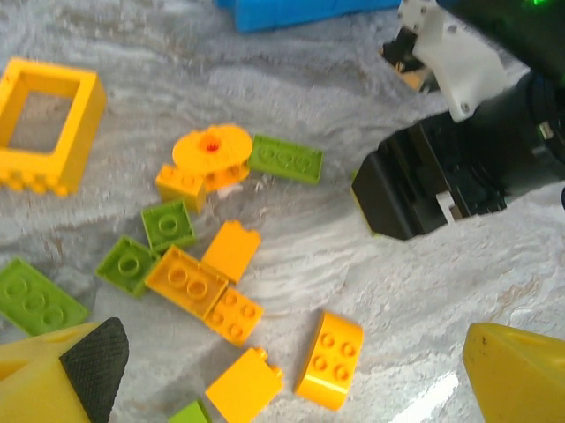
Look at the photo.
Which way would a fan aimed from the flat orange brick at (244,384) at the curved orange brick at (330,359) push the air, left or right as seen by the camera?
right
Tap the curved orange brick at (330,359) on its side nearest the flat orange brick at (244,384). Does it scoot right or left as the camera sees it?
right
